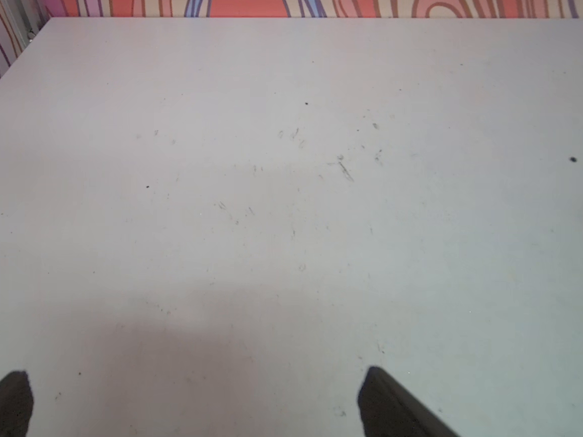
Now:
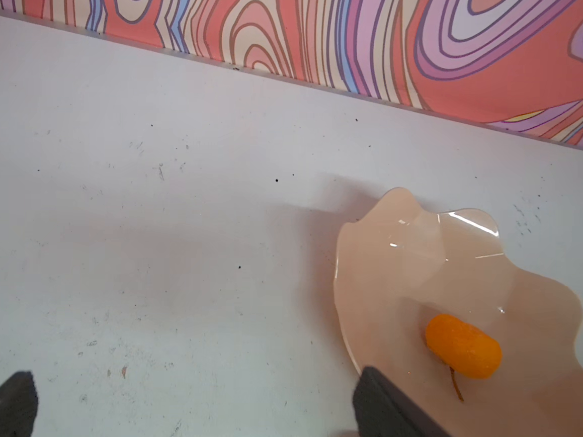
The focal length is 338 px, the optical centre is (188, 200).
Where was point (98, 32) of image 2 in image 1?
[201, 17]
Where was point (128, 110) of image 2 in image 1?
[264, 91]
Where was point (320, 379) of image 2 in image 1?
out of view
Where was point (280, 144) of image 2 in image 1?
[542, 103]
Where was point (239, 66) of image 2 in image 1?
[405, 17]
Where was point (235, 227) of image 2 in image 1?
[534, 255]
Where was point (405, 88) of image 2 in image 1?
out of view
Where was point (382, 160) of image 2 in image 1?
out of view
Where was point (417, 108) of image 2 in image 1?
out of view
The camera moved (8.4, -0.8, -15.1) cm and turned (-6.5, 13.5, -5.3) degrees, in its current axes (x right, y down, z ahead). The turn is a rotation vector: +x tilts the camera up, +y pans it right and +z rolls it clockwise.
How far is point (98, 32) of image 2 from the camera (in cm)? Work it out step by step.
Same point in image 1: (201, 17)
Lens distortion: small, but non-square pixels can throw off triangulation
Depth: about 53.1 cm
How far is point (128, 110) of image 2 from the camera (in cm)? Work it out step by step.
Same point in image 1: (264, 91)
Lens distortion: small, but non-square pixels can throw off triangulation
Depth: about 43.6 cm
